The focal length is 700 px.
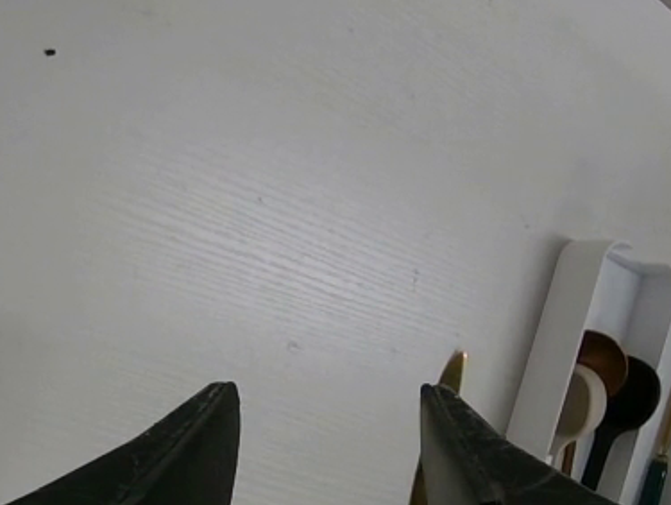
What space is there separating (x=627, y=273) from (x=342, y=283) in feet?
0.705

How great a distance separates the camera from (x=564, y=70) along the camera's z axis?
0.440 meters

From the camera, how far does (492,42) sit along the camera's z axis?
41.5 centimetres

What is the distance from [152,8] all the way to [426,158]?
0.160 metres

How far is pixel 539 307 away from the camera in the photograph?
0.436 metres

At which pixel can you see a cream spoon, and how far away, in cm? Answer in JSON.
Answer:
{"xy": [580, 402], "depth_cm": 40.3}

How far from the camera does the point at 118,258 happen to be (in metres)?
0.323

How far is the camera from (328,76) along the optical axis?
369 mm

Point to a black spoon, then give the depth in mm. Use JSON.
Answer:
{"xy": [630, 396], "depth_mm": 422}

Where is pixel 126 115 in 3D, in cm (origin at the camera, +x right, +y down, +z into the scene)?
(-9.4, -6.1, 32.4)

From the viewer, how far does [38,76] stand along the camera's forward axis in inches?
12.14

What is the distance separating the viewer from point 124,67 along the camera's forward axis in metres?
0.324

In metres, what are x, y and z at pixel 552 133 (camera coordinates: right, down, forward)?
(0.134, -0.073, 0.437)

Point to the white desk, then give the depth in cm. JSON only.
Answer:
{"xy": [133, 151], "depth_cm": 32.6}

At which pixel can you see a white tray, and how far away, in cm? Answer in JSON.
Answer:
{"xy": [544, 348], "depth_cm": 42.1}

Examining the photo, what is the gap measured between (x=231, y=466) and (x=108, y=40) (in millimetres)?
238

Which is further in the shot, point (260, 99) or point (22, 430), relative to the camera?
point (260, 99)

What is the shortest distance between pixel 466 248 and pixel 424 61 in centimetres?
10.6

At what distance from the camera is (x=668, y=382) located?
49.0 cm

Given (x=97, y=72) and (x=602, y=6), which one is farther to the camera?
(x=602, y=6)

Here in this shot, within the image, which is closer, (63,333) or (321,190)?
(63,333)
